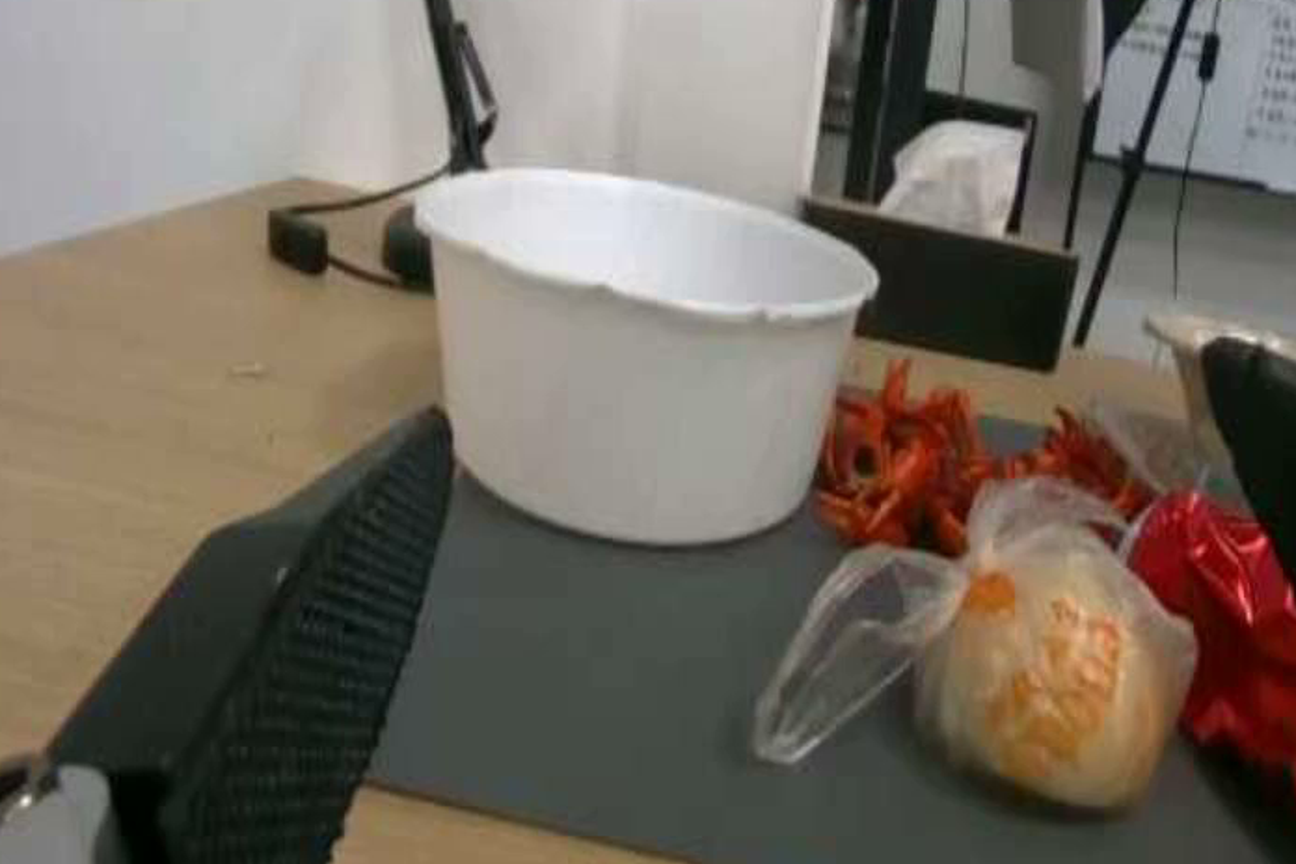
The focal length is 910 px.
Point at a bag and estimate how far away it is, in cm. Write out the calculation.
Location: (1054, 661)
Opposite edges: (810, 605), (1193, 661)
Apparent size = √((1193 − 810)² + (661 − 605)²) = 387 px
Physical size ≈ 12.4 cm
Distance = focal length × physical size ÷ apparent size = 910 × 12.4 ÷ 387 = 29.2 cm
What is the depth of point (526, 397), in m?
0.367
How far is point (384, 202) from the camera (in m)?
0.818
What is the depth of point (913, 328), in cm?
73.7
